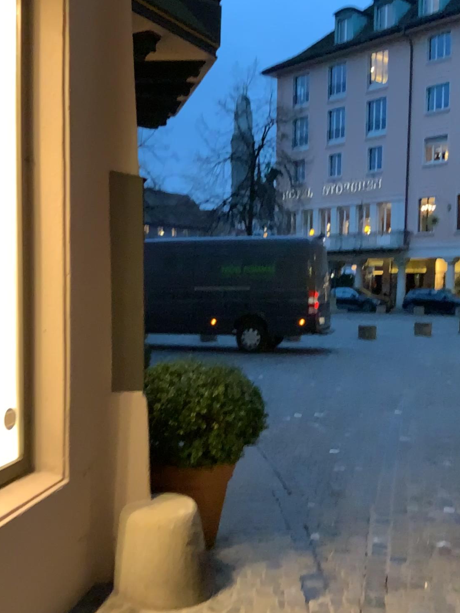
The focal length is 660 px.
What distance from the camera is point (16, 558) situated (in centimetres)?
231

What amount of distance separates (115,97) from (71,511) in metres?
1.77

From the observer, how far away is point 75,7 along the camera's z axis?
269cm

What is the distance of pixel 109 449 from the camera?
2.98m

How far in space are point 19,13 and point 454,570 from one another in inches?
125

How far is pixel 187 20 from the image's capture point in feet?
14.6

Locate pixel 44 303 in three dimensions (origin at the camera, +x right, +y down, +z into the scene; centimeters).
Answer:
(-74, -1, 264)

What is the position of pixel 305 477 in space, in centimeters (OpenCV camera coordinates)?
(56, 126, 485)

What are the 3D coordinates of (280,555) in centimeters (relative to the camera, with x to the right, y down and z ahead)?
(27, 132, 349)

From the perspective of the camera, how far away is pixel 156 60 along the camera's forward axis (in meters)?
4.61

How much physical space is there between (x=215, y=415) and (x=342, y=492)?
62.9 inches

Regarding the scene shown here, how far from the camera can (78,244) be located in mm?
2758

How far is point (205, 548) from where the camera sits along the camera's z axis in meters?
3.07

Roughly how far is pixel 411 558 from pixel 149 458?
1.46 m

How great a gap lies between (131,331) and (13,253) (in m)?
0.70

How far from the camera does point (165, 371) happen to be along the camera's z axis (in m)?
3.49

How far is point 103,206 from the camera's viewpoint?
2.91 meters
